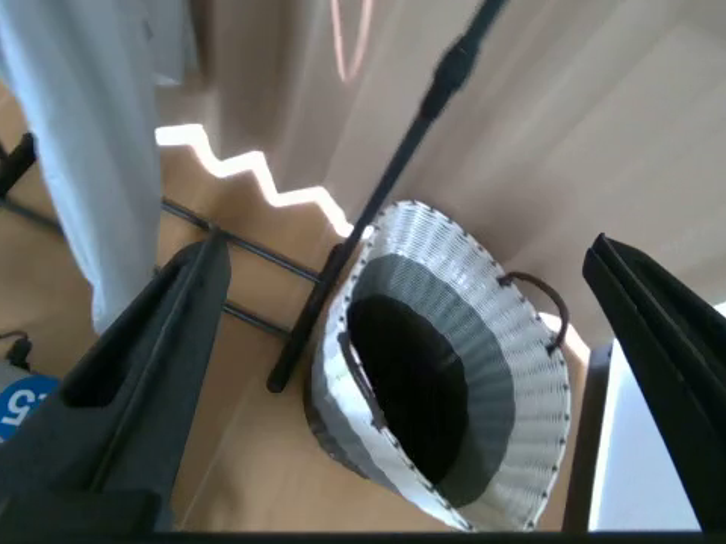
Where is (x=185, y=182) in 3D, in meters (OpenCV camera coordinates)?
(-0.413, -0.210, 1.166)

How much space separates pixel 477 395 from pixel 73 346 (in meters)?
0.833

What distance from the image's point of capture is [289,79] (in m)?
0.973

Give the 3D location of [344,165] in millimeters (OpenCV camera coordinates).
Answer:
(-42, -245, 1140)

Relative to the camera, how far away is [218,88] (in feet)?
3.491

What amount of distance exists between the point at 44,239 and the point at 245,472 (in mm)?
665

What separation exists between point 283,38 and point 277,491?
0.883m

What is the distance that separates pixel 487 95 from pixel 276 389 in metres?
0.713

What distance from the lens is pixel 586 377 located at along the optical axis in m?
1.319

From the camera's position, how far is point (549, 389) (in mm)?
786

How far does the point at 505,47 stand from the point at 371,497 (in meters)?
0.915

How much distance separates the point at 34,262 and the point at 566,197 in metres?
1.121

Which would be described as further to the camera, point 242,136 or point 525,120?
point 242,136

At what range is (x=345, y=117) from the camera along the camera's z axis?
1.006 meters

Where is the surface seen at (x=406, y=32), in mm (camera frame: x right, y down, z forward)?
(69, -382, 787)

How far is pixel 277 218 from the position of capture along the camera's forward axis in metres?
1.207

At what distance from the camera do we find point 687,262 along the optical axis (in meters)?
0.974

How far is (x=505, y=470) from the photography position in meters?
0.859

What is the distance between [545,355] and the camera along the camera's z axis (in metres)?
0.787

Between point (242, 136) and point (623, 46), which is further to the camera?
point (242, 136)
